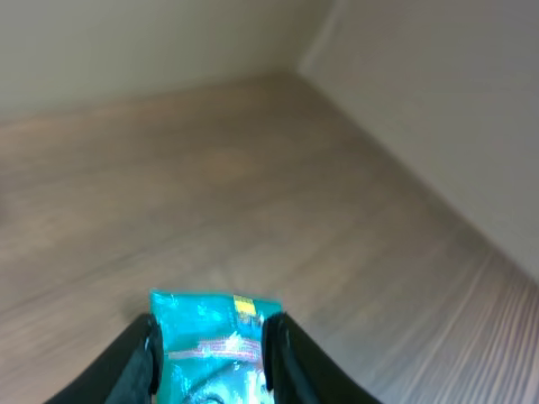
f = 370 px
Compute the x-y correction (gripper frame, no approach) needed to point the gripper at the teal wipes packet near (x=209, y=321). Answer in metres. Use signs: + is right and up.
(-0.007, -0.167)
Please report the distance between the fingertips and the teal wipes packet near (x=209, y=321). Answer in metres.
0.242
